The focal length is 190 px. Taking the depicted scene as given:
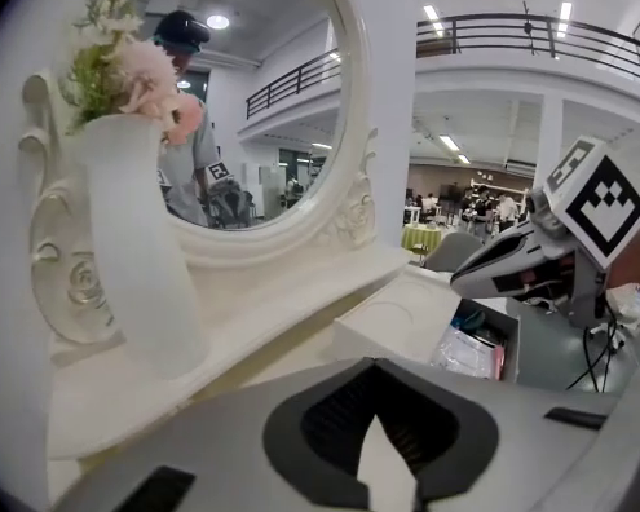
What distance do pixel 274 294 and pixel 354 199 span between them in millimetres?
294

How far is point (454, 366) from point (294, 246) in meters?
0.348

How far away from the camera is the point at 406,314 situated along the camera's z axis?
289 millimetres

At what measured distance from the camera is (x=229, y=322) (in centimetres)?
26.3

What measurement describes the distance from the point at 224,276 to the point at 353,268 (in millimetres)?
258

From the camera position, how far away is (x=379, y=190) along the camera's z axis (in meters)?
0.552

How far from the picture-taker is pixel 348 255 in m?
0.500

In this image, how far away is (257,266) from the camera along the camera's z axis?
335 mm

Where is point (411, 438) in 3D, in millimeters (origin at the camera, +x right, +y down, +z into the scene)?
(37, 84, 62)

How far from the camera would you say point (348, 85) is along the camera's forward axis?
38.0cm

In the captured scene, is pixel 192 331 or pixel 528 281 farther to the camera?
pixel 192 331

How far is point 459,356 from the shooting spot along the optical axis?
24.4 centimetres

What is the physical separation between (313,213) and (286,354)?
0.873 ft

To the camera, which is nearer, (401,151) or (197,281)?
(197,281)

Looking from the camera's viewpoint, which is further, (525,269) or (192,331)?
(192,331)

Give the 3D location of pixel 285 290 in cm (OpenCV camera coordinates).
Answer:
(-6.2, 6.0, 34.7)

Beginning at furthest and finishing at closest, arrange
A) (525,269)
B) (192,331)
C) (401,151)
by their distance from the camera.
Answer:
(401,151)
(192,331)
(525,269)

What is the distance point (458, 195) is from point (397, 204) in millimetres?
3381

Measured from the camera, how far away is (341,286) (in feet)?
1.169

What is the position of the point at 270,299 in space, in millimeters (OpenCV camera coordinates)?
(-82, 70, 321)

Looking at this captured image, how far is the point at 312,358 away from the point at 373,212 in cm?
40.3

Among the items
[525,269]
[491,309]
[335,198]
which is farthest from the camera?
[335,198]

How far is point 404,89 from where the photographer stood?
1.759 feet
